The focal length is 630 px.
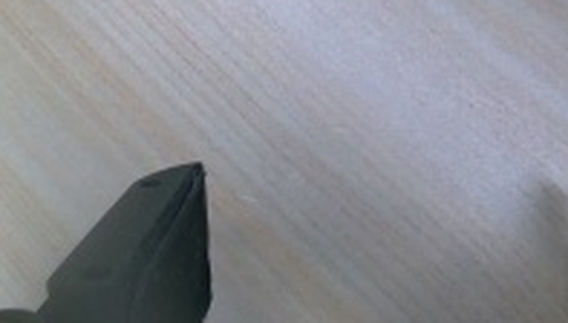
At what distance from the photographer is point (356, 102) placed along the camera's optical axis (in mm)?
121

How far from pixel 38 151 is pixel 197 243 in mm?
54

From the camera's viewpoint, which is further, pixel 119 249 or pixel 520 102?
pixel 520 102

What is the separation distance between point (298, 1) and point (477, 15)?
1.39 inches

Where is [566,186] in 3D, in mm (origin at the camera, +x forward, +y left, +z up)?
(113, -53, -5)

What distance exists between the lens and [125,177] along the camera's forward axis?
0.417 ft

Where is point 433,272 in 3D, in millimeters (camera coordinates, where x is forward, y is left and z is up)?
(115, -28, -21)

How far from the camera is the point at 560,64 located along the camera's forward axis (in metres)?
0.12

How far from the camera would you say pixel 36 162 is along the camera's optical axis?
130 mm

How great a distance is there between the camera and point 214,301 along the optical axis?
0.12m

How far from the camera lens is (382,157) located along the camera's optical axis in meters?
0.12

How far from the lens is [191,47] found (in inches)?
5.05

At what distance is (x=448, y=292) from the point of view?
114 millimetres

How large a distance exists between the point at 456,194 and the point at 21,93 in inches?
3.53

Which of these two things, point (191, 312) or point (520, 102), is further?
point (520, 102)

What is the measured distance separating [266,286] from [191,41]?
51 mm

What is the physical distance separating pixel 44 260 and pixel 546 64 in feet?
0.34

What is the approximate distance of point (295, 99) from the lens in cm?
12.3

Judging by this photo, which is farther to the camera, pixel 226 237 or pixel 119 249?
pixel 226 237

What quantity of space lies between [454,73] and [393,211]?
0.03 metres

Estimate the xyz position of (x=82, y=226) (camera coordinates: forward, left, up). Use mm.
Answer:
(127, 39, -13)
